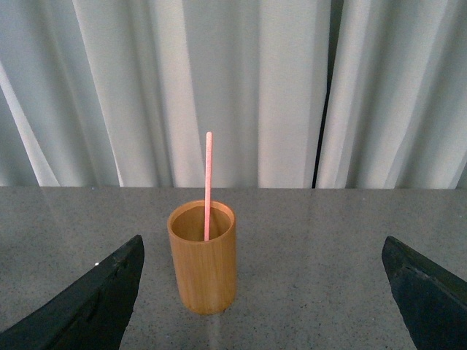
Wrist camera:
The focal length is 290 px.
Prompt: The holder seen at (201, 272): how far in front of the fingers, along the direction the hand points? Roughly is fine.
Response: 16 cm

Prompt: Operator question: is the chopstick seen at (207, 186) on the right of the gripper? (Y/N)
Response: N

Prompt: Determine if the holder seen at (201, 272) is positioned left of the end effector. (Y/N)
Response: Y

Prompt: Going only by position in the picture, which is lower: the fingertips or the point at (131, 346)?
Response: the point at (131, 346)

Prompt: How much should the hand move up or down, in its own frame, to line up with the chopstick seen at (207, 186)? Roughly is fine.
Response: 12 cm down

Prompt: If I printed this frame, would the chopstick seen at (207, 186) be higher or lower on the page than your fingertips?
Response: higher

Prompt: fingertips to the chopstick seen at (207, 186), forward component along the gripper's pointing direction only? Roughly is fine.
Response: 24 cm

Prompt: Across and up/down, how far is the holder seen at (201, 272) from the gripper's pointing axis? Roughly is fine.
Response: 5 cm left, then 19 cm down

